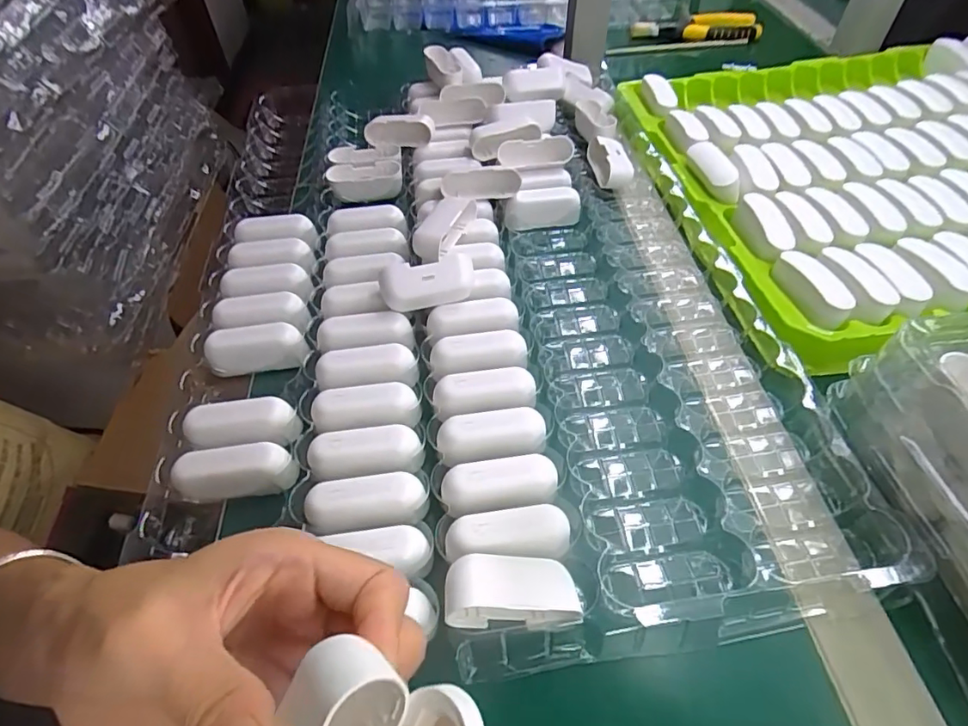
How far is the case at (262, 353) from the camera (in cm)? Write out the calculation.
Opposite edges: (204, 356), (306, 342)
Actual size ≈ 6.9 cm
Apparent size = √((306 - 204)² + (356 - 342)²) = 103 px
Focal length ≈ 530 px
Distance from the camera = focal length · actual size / apparent size = 530 · 6.9 / 103 = 35.5 cm
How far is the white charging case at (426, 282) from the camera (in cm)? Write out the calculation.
Opposite edges: (380, 291), (474, 274)
Actual size ≈ 6.5 cm
Apparent size = √((474 - 380)² + (291 - 274)²) = 96 px
Distance from the camera = focal length · actual size / apparent size = 530 · 6.5 / 96 = 35.9 cm
